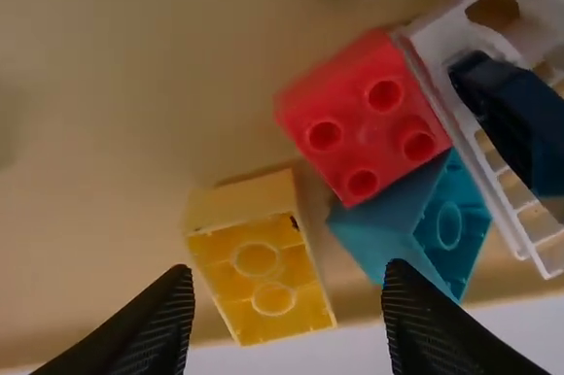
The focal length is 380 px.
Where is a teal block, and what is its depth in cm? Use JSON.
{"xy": [440, 223], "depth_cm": 10.5}
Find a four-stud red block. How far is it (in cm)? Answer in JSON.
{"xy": [358, 123], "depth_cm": 9.2}
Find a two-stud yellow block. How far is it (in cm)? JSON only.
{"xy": [262, 269], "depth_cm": 10.9}
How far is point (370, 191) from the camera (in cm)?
9.8
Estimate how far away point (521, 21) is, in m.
0.090
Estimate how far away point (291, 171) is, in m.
0.116
